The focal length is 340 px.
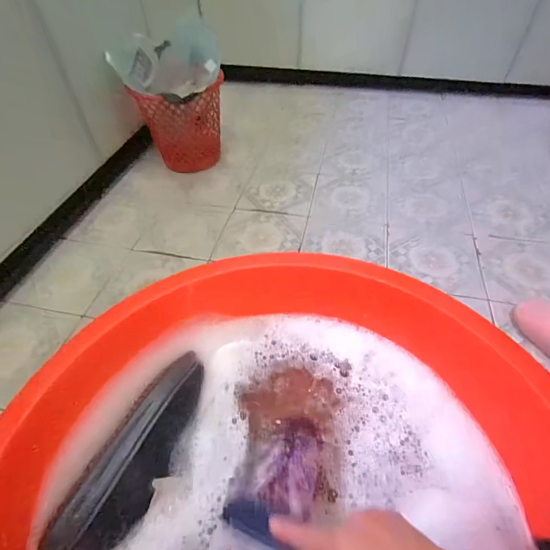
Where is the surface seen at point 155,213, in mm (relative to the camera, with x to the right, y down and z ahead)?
(-326, -169, 944)

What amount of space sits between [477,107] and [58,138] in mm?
1416

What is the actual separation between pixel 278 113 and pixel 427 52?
60.9cm

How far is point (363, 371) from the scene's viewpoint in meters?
0.553

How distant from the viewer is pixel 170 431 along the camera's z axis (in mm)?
454

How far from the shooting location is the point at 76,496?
0.387m

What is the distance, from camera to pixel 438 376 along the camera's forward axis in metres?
0.526

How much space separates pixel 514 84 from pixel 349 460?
4.815 ft

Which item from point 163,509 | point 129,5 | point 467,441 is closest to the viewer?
point 163,509

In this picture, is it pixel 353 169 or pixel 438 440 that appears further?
pixel 353 169

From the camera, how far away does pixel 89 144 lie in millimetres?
893

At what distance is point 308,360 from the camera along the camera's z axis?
1.875 feet

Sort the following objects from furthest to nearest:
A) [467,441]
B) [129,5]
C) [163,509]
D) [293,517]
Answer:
[129,5], [467,441], [163,509], [293,517]

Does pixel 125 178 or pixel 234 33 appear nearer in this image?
pixel 125 178

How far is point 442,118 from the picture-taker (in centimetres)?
129.9

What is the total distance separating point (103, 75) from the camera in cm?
86.3

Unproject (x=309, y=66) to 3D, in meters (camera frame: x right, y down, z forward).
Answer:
(0.139, -0.830, 1.373)

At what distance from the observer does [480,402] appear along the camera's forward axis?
479 mm

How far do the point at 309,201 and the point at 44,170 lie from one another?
25.59 inches

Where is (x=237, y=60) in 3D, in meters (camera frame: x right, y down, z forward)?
(-0.142, -0.803, 1.291)

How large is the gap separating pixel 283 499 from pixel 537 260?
0.733 meters

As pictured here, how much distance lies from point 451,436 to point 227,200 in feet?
2.516

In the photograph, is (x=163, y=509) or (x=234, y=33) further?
(x=234, y=33)
